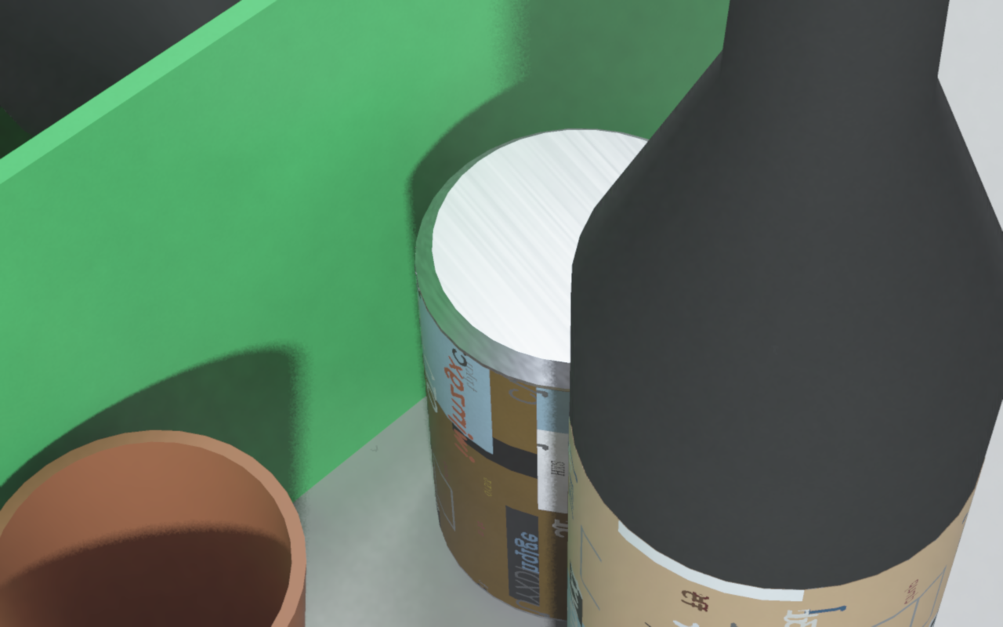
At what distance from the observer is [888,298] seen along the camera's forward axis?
307 mm

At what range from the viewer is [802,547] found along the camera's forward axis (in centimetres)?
33.9

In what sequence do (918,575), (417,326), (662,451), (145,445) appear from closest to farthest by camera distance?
(662,451) < (918,575) < (145,445) < (417,326)

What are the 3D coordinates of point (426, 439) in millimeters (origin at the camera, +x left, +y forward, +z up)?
(20, 550, -34)

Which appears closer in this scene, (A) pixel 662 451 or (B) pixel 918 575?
(A) pixel 662 451

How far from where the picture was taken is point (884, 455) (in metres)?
0.321

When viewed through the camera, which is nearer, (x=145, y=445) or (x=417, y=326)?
(x=145, y=445)

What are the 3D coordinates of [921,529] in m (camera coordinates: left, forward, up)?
(-0.071, 0.347, -0.037)

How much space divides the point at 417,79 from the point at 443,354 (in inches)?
2.56

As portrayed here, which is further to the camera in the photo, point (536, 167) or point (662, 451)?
point (536, 167)

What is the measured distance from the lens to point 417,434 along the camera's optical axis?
55.1cm

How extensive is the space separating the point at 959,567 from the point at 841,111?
263 mm

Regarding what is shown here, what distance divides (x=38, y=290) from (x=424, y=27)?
10.6 centimetres

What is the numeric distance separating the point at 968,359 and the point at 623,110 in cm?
23.5

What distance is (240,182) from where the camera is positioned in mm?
438

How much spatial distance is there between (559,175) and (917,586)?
0.138 m

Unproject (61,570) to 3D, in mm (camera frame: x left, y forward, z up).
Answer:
(97, 451, -57)

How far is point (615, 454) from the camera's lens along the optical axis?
0.345m

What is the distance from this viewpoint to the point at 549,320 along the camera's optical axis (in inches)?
17.17

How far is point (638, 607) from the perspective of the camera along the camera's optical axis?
0.376 metres

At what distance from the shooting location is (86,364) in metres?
0.436

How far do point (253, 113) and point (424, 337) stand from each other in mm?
67

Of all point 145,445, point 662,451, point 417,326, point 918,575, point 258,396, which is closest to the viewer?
point 662,451
